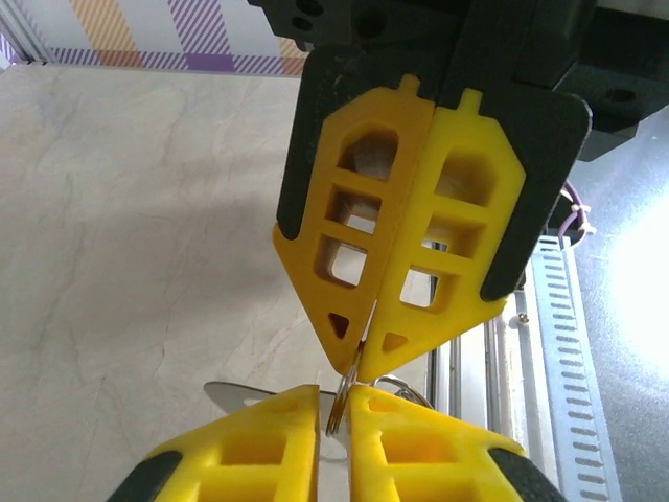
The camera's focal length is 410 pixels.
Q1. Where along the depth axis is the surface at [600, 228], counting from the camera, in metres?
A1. Somewhere near 0.427 metres.

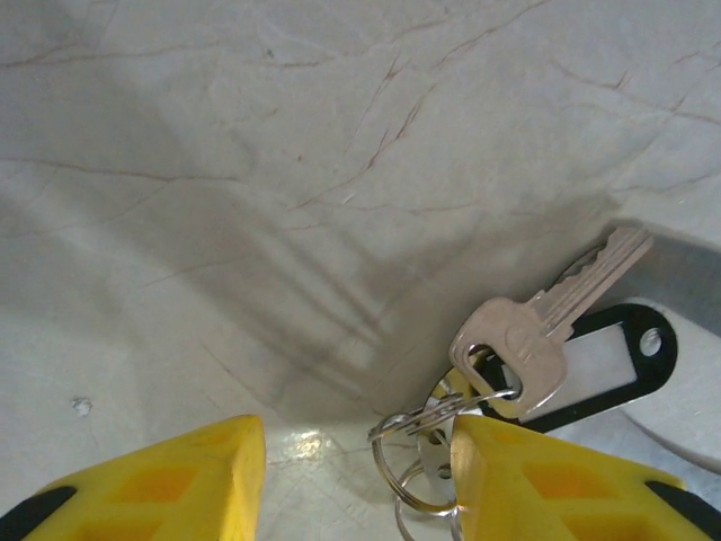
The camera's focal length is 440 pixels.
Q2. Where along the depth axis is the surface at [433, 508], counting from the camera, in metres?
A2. Somewhere near 0.110 metres.

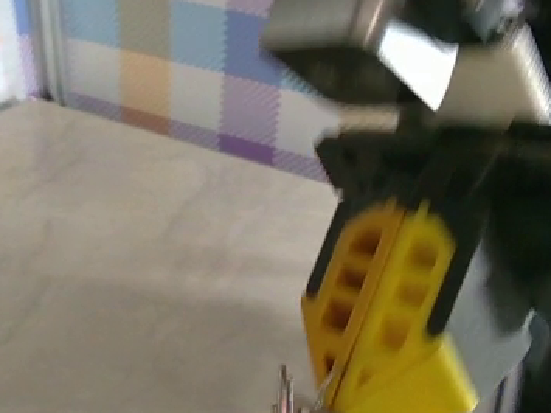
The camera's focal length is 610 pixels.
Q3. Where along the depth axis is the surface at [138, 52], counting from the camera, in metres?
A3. Somewhere near 0.892 metres.

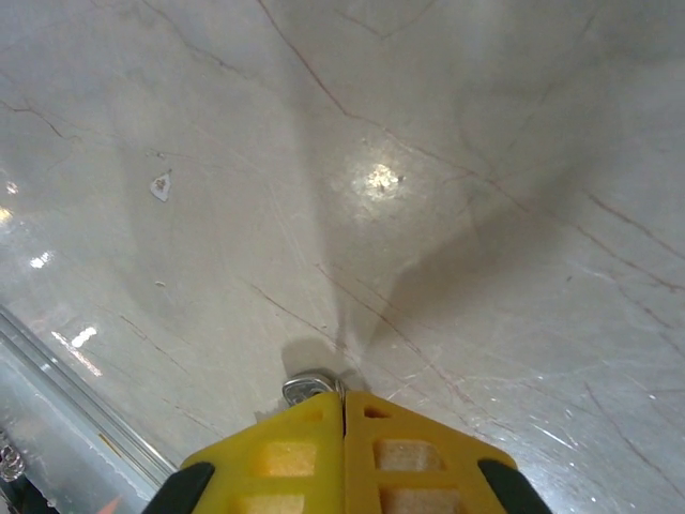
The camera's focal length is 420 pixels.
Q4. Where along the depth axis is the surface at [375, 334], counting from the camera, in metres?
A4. Somewhere near 0.085 metres.

